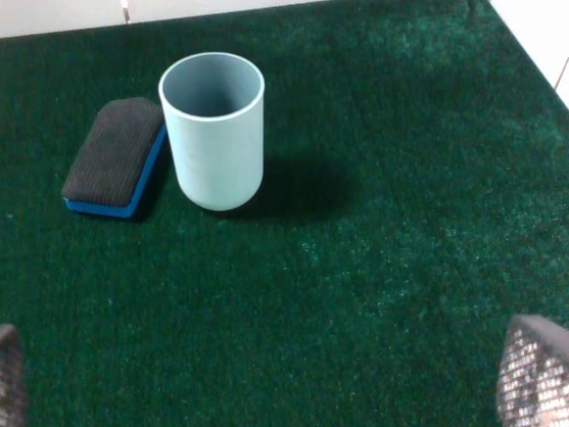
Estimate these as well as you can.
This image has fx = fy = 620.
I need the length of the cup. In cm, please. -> 11.6 cm
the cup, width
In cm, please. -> 6.7 cm
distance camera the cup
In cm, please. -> 46.8 cm
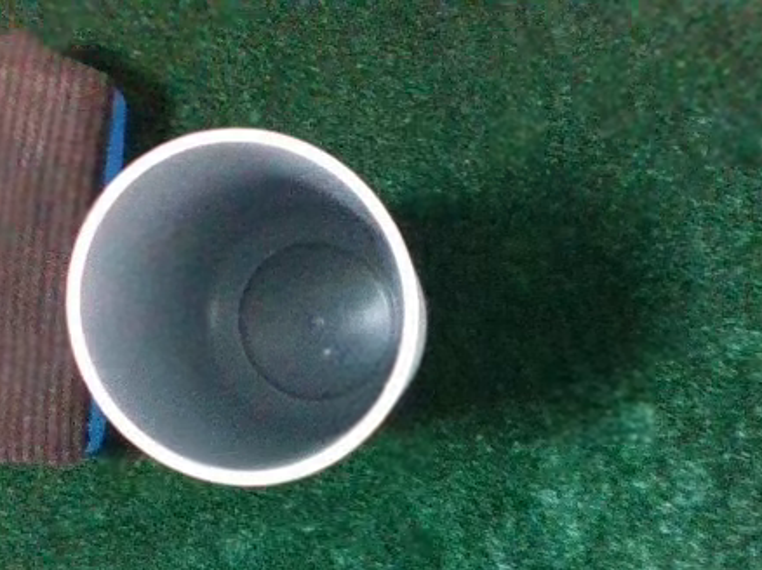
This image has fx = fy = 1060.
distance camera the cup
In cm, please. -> 31.8 cm
